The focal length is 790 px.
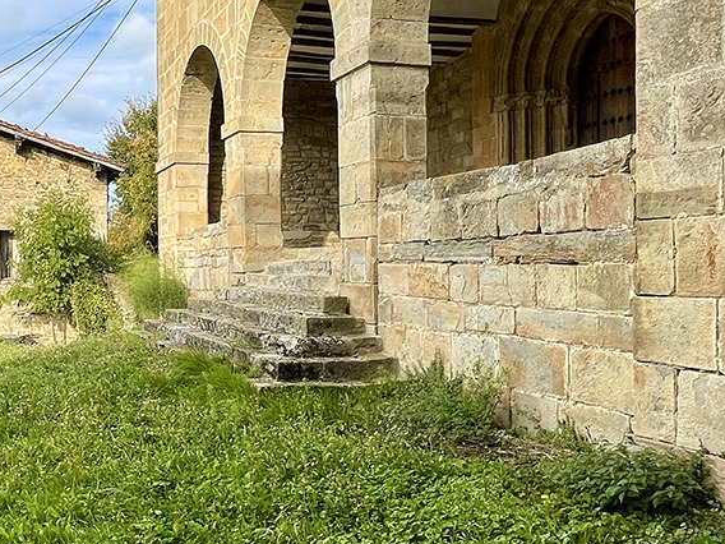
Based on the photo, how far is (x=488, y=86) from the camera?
9.04 m

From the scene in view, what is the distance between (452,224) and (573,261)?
1053 millimetres

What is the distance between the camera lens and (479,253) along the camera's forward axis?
4.72 metres

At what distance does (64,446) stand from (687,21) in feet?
11.3

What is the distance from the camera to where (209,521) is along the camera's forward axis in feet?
9.52

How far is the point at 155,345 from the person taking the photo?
7.79 m

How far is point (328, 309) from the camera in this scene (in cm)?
595

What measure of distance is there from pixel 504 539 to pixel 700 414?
1.04 metres

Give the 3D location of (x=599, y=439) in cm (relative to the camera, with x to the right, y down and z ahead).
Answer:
(105, 77, 385)

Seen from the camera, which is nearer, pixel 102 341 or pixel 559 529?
pixel 559 529

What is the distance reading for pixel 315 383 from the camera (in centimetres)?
516

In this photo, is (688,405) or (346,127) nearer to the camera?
(688,405)

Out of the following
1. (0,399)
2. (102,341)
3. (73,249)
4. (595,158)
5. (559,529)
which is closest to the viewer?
(559,529)

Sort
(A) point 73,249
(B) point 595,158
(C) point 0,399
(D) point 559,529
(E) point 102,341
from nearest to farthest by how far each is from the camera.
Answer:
1. (D) point 559,529
2. (B) point 595,158
3. (C) point 0,399
4. (E) point 102,341
5. (A) point 73,249

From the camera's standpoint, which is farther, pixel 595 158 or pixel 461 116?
pixel 461 116

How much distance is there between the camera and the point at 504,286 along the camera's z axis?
4.51 metres

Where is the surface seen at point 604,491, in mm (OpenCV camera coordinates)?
(878, 817, 3147)

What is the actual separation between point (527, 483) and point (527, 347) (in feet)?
3.56

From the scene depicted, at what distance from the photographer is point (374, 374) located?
5.41 meters

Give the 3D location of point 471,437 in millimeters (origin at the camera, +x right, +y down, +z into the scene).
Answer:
(533, 846, 4195)

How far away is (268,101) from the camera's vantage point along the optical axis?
26.5 feet

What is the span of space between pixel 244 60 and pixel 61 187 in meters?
10.6

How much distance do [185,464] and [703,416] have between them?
214 cm
